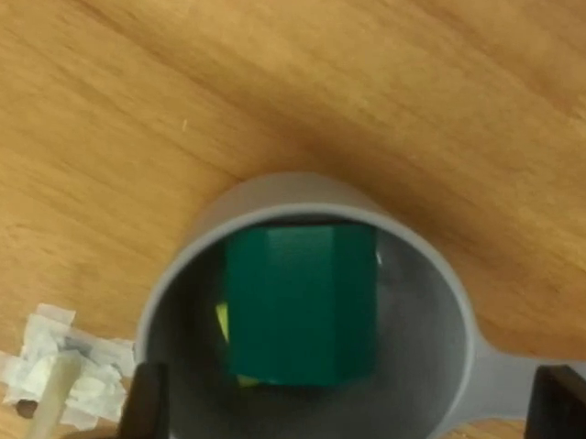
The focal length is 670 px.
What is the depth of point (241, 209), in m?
0.16
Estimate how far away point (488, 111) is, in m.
0.20
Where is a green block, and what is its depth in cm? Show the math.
Position in the image: (296, 306)
Opposite edges: (301, 225), (301, 386)
Apparent size = 386 − 225 = 161 px
True size ≈ 4.3 cm
Depth = focal length × true size ÷ apparent size = 670 × 4.3 ÷ 161 = 17.9 cm
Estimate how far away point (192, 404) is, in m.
0.19
